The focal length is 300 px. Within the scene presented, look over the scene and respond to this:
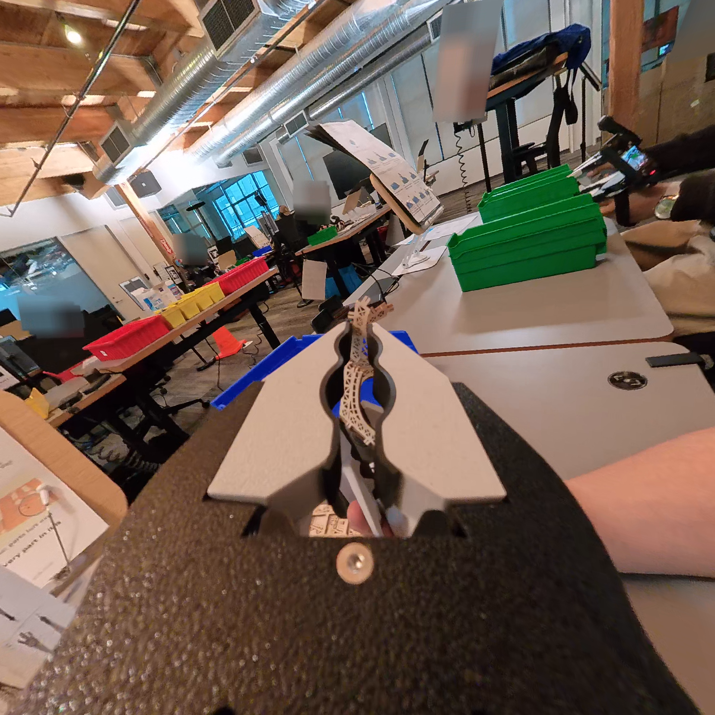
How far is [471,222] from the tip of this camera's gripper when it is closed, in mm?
1383

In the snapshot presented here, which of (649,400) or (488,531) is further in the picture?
(649,400)

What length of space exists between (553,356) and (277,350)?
0.48 metres

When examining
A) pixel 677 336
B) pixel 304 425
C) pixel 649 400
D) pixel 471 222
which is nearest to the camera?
pixel 304 425

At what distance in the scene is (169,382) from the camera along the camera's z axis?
347.3 cm

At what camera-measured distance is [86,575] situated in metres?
0.34

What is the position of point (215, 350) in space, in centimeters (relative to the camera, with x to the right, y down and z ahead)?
(-182.5, -8.4, 386.3)

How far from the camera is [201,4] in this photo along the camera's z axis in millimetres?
3289

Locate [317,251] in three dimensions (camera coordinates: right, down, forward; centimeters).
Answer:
(-45.3, -121.1, 342.8)

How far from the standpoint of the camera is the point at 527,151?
2.46 metres

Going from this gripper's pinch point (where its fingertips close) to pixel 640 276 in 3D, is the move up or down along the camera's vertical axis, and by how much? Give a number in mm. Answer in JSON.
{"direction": "up", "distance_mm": 129}

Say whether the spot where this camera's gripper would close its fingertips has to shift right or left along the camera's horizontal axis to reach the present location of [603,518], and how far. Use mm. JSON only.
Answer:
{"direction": "right", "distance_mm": 173}

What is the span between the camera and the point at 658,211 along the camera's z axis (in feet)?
2.15

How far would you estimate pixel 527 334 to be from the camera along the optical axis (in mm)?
512

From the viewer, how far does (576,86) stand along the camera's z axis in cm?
403.5

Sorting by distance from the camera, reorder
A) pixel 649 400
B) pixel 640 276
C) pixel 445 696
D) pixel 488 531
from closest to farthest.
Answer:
pixel 445 696
pixel 488 531
pixel 649 400
pixel 640 276

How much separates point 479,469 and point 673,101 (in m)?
4.84

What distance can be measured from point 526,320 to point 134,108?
6401 mm

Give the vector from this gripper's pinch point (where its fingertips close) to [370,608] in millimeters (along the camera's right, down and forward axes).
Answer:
(2, 52, -108)

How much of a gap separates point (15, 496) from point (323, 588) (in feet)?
1.49

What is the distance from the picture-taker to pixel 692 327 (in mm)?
567

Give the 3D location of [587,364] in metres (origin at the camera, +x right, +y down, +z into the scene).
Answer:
(0.309, 0.009, 0.404)

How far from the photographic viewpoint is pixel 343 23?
13.573 ft

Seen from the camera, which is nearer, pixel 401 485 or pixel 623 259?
pixel 401 485

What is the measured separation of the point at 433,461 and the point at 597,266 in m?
0.75

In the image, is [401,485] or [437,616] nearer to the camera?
[437,616]

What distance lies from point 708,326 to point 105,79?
5.75 metres
